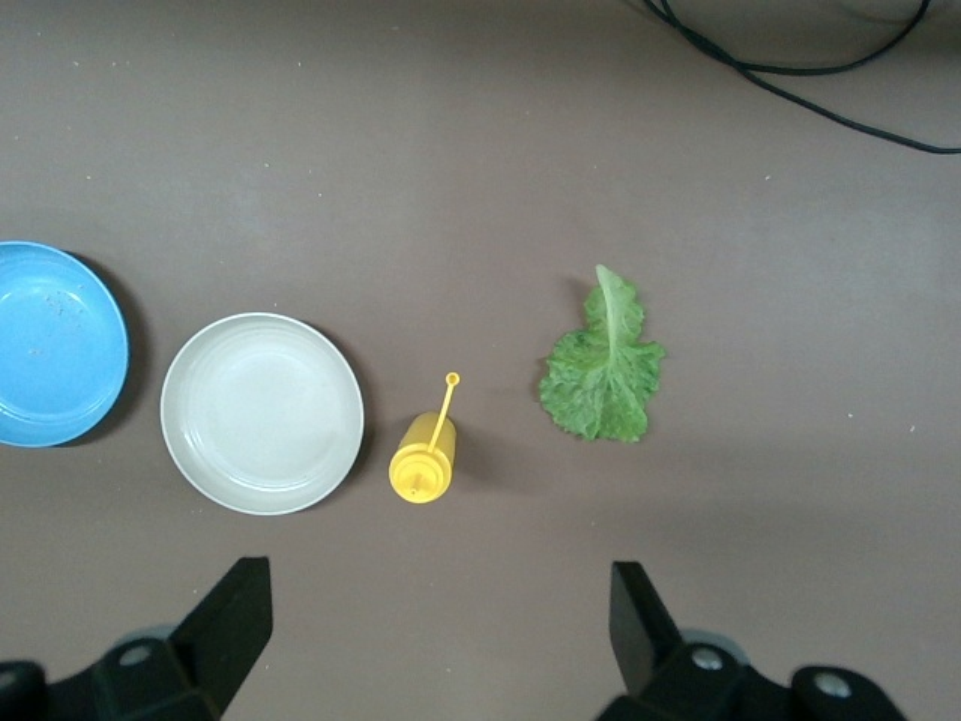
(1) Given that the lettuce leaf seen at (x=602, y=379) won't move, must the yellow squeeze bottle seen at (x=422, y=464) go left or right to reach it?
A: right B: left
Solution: A
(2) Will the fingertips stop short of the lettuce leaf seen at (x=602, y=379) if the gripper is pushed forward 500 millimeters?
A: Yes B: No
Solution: B
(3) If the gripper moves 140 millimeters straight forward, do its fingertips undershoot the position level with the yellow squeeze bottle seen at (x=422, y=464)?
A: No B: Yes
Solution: B
